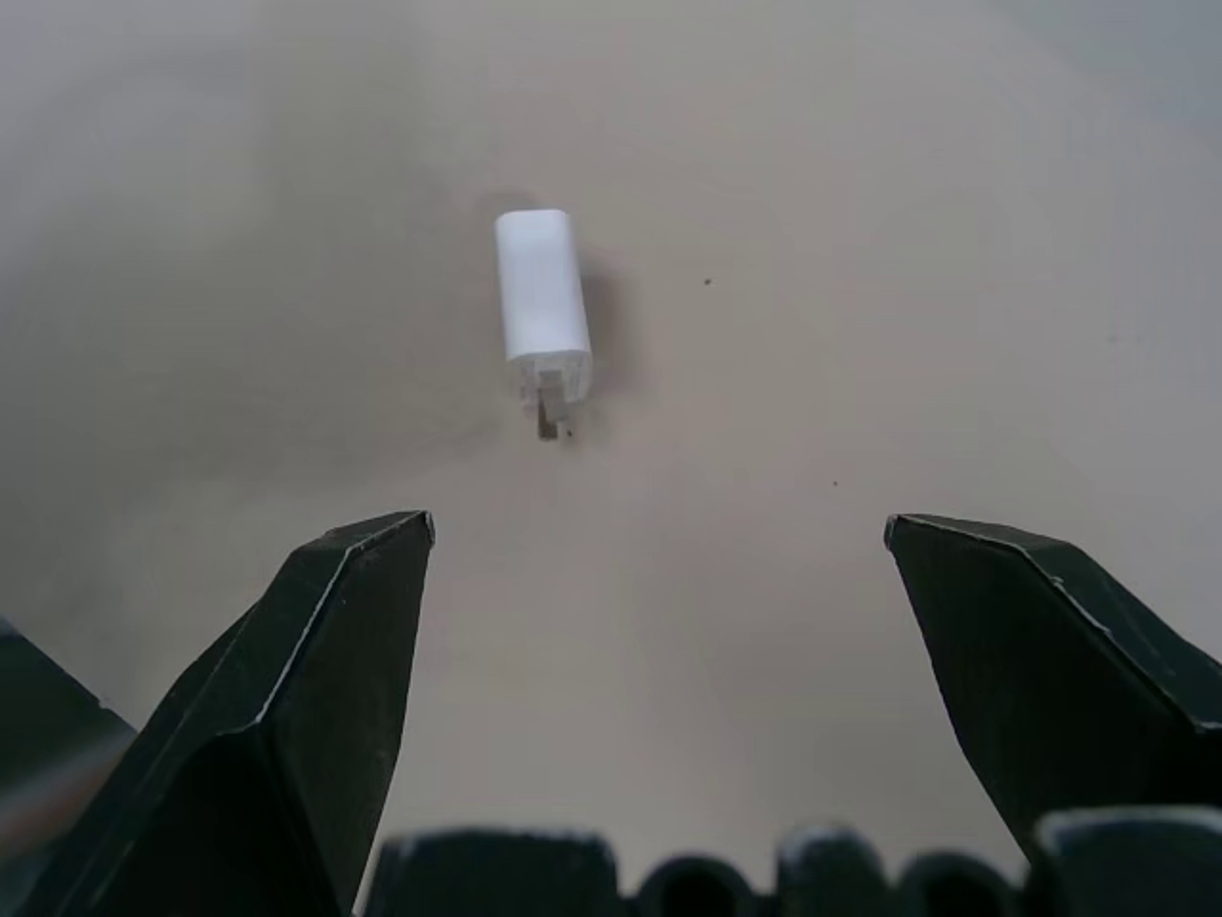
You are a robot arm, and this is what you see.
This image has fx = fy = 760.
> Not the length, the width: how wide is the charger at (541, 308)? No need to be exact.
2 cm
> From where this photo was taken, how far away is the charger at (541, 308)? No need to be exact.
21 cm
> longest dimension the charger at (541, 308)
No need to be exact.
7 cm
